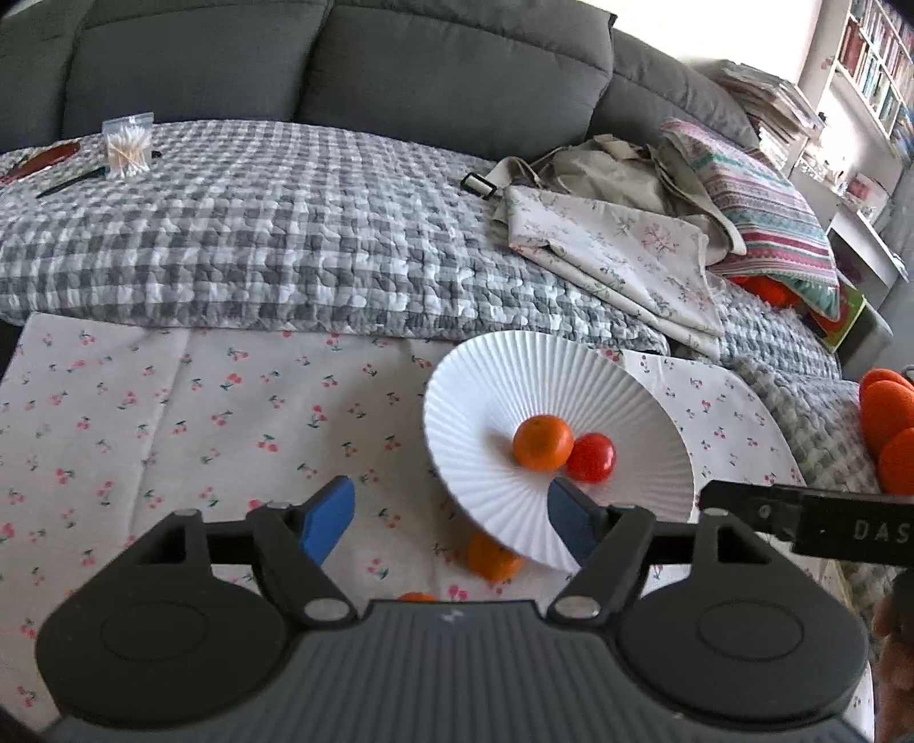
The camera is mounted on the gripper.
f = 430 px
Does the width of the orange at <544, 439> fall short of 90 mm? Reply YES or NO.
YES

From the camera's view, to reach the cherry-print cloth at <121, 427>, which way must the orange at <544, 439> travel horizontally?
left

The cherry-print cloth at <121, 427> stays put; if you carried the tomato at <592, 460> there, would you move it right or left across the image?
left

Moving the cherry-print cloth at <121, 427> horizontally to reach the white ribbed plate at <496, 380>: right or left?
right

